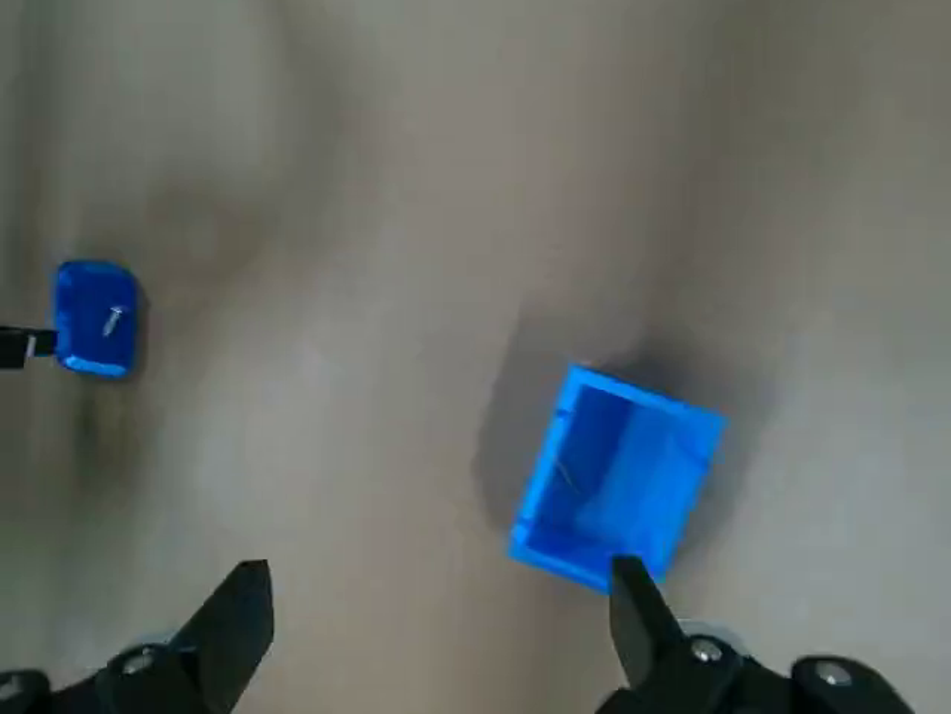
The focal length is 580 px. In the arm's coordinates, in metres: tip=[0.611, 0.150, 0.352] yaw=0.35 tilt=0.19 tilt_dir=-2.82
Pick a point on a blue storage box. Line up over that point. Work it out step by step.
Blue storage box: at (626, 454)
Where the gripper would land: (545, 379)
Error right in the picture: about 0.069 m
Error up in the picture: about -0.062 m
Picture right, in the arm's axes = (cos(yaw), sin(yaw)) = (cos(0.35), sin(0.35)) = (0.939, 0.343)
Picture up, in the arm's axes = (-sin(yaw), cos(yaw)) = (-0.343, 0.939)
Move = error right * picture right + error up * picture up = 0.069 * (0.939, 0.343) + (-0.062) * (-0.343, 0.939) = (0.086, -0.035) m
New position = tip + move = (0.611, 0.150) + (0.086, -0.035) = (0.697, 0.115) m
Length of the move = sqrt(0.086^2 + (-0.035)^2) = 0.093 m
Lined up before the move (within 0.02 m)? 0.093 >= 0.02, so no
